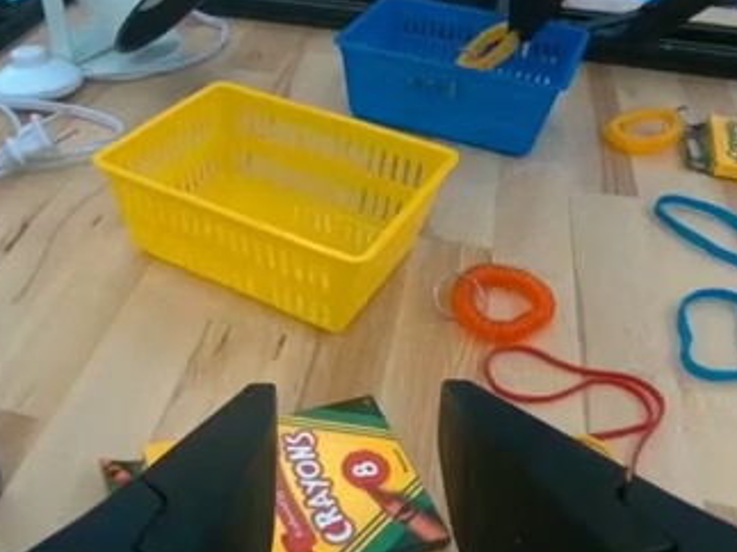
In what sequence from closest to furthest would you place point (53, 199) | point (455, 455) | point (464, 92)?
point (455, 455)
point (53, 199)
point (464, 92)

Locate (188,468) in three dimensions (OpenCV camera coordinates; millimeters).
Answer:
(-18, 20, 73)

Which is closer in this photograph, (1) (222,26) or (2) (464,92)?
(2) (464,92)

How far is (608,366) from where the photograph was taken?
0.35m

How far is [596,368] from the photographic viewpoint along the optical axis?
13.89 inches

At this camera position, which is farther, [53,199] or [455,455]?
[53,199]

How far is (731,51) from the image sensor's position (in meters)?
0.64

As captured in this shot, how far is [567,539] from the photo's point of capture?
0.07m

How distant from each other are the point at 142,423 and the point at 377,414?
0.321 ft

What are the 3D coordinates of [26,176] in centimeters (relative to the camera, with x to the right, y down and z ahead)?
(-21.0, -6.1, 43.6)

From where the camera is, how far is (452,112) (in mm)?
497

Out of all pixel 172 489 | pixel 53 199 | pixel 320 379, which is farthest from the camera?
pixel 53 199

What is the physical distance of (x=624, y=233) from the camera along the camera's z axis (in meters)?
0.44

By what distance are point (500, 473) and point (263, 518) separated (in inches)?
1.08

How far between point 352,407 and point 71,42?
39.0 cm

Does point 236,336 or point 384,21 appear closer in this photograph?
point 236,336

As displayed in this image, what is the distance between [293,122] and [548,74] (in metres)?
0.23

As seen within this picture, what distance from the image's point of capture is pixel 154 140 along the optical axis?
388mm

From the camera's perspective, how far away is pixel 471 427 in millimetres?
92

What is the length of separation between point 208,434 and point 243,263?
0.877ft

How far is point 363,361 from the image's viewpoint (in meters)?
0.34

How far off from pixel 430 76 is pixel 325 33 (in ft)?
0.68

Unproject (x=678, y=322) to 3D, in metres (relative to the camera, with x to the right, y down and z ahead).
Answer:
(0.153, 0.024, 0.383)
